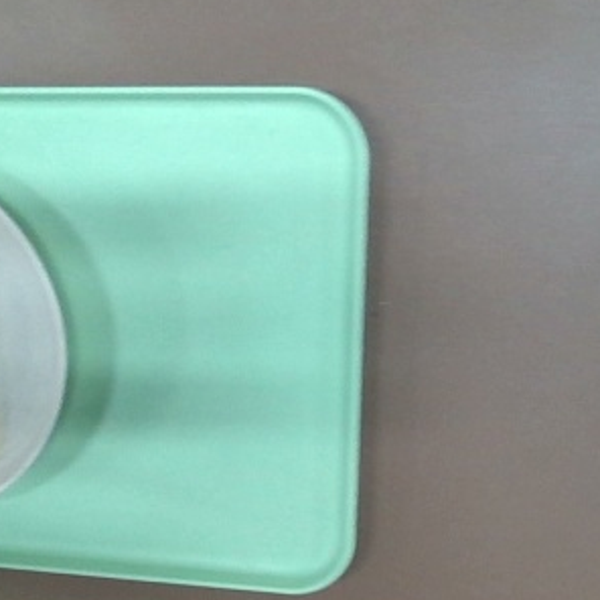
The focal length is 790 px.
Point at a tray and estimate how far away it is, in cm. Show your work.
Location: (236, 369)
Opposite edges: (18, 90), (18, 568)
Size in the image = 568 - 90 = 478 px
Actual size ≈ 27.0 cm
Depth = focal length * actual size / size in the image = 790 * 27.0 / 478 = 44.6 cm
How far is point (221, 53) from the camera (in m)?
0.382
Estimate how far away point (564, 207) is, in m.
0.377
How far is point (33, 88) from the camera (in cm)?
38.9
